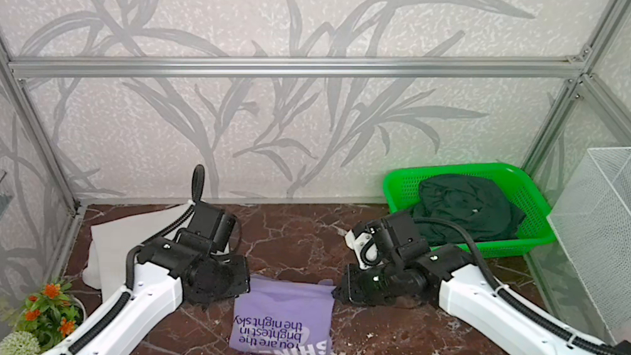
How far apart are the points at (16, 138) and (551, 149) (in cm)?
125.2
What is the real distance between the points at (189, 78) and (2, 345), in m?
0.645
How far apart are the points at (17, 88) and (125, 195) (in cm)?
37.8
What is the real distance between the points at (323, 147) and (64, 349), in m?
0.858
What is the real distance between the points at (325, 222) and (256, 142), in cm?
26.9
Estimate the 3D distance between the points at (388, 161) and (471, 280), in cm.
67.6
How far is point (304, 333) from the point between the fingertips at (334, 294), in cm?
10.3
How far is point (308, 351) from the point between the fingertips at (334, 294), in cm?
13.3
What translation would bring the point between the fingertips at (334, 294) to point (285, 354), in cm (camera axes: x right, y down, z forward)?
-9.1, 12.5, 5.4
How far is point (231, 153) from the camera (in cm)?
117.6
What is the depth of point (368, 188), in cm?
125.8
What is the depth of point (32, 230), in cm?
111.0
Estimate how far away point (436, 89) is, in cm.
104.6
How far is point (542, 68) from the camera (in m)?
0.982
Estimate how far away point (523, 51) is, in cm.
97.2
